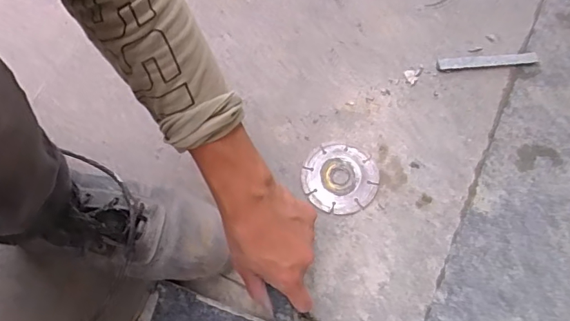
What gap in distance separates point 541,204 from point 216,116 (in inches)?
17.65

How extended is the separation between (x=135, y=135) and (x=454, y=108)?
17.47 inches

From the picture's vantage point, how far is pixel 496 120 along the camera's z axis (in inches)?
24.85

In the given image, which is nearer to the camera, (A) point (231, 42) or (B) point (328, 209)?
(B) point (328, 209)

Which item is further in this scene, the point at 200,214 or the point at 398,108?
the point at 398,108

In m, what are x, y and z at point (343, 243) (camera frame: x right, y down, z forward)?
(0.073, 0.104, 0.584)

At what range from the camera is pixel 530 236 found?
0.581 metres

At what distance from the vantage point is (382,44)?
68.0 centimetres

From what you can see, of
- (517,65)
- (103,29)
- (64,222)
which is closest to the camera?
(103,29)

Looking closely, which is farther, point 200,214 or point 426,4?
point 426,4

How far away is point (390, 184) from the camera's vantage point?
60.7 centimetres

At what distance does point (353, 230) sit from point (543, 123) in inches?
11.87

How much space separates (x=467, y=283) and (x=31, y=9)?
2.435ft

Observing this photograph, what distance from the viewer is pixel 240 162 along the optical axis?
410mm

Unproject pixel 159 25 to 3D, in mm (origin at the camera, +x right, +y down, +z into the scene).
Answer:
(-93, -100, 344)

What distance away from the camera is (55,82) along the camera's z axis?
2.180ft

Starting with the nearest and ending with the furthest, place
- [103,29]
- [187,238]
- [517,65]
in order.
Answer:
[103,29] → [187,238] → [517,65]

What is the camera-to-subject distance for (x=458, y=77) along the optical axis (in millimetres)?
654

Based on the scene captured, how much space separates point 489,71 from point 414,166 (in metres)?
0.182

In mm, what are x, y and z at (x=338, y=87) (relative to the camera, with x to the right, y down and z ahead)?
(76, -103, 658)

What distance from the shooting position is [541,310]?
55.4cm

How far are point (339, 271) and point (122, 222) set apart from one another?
0.262 meters

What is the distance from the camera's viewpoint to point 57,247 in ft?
1.578
